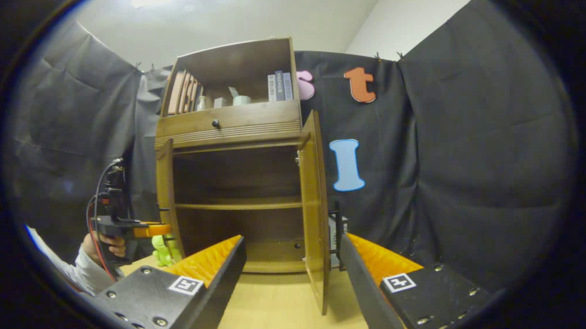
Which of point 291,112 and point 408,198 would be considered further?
point 408,198

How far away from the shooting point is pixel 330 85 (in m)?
0.92

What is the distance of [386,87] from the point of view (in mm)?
931

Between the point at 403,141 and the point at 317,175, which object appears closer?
the point at 317,175

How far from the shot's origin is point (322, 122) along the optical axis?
895 mm

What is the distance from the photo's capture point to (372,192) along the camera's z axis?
863 mm

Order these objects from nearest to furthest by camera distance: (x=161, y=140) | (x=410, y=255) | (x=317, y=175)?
(x=317, y=175)
(x=161, y=140)
(x=410, y=255)

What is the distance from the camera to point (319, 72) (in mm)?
928

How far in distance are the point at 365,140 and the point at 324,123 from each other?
0.747 feet

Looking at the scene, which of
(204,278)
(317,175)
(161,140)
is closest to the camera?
(204,278)

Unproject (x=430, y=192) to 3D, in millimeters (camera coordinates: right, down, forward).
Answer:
(707, 168, 762)

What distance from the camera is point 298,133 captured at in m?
0.56

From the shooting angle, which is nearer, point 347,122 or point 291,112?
point 291,112

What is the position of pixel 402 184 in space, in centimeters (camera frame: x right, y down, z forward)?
(58.5, 12.6, 86.4)

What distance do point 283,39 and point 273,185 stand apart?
2.523 ft

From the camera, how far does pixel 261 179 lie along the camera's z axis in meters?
0.90

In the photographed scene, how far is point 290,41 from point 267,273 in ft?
3.74

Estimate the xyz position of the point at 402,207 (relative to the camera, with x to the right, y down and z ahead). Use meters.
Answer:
(0.584, 0.264, 0.850)

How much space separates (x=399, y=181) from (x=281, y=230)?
69.4 cm

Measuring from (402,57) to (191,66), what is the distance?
4.272ft

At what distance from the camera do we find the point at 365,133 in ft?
2.93

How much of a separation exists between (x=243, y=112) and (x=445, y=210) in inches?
39.77

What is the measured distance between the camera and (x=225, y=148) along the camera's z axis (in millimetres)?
571
